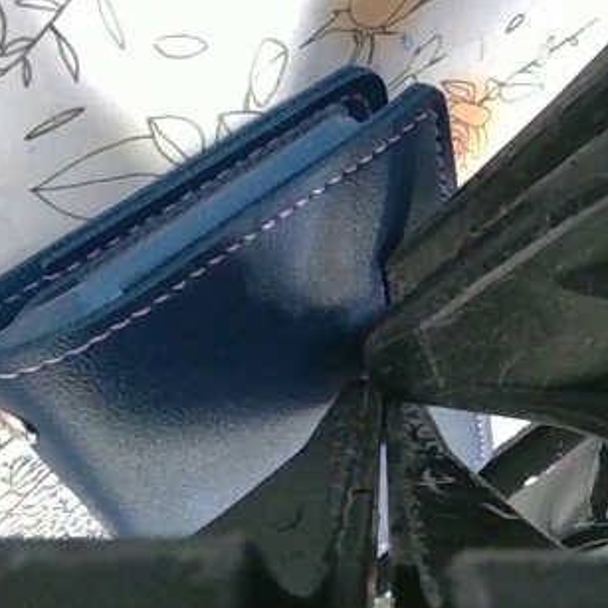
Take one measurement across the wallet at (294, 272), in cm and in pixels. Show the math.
Actual span ≈ 7.4 cm
Edge pixels: (35, 445), (452, 167)
Apparent span = sqrt((452 - 35)^2 + (445 - 167)^2) = 501 px
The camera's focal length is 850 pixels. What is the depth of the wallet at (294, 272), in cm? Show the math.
Distance = focal length * actual span / apparent span = 850 * 7.4 / 501 = 12.6 cm
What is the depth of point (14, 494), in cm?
13.7
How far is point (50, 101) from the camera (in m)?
0.104
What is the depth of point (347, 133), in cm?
12.5
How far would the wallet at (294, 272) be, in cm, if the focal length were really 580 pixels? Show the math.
Distance = focal length * actual span / apparent span = 580 * 7.4 / 501 = 8.6 cm
